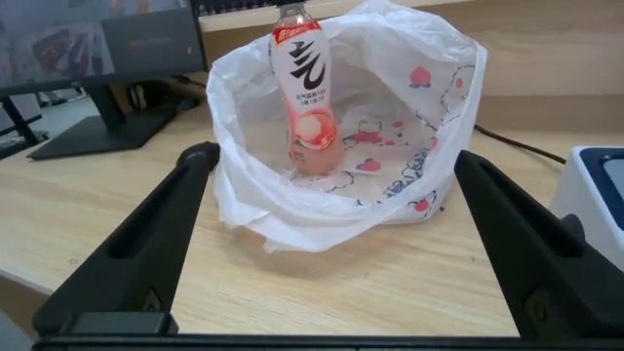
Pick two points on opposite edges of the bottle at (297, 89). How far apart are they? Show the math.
Actual size ≈ 5.3 cm
Endpoints: (281, 92), (329, 85)
Size in the image = √((329 − 281)² + (92 − 85)²) = 49 px
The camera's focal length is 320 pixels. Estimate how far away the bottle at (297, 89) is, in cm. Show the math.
Distance from the camera = focal length × actual size ÷ size in the image = 320 × 5.3 ÷ 49 = 34.6 cm
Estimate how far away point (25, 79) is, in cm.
55.6
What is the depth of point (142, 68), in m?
0.550
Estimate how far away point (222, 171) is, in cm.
29.8
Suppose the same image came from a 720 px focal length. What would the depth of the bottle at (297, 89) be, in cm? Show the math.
Distance from the camera = focal length × actual size ÷ size in the image = 720 × 5.3 ÷ 49 = 77.9 cm
